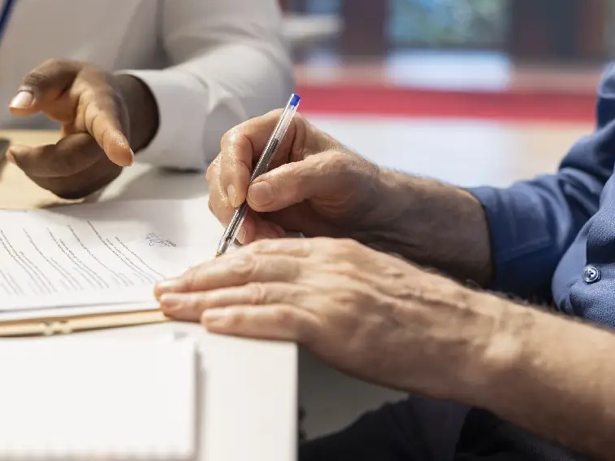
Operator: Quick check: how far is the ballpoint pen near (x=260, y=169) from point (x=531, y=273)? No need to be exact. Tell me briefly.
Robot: The actual distance between the ballpoint pen near (x=260, y=169) and point (x=531, y=273) is close to 0.26m.
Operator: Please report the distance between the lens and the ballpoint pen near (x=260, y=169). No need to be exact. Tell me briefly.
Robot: From the lens, the ballpoint pen near (x=260, y=169) is about 0.95m away.
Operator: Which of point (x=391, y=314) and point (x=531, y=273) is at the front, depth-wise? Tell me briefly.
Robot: Of point (x=391, y=314) and point (x=531, y=273), nearest the camera position is point (x=391, y=314).
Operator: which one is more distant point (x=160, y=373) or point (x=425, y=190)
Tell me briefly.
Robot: Checking point (x=160, y=373) against point (x=425, y=190), the farther from the camera turns out to be point (x=425, y=190).
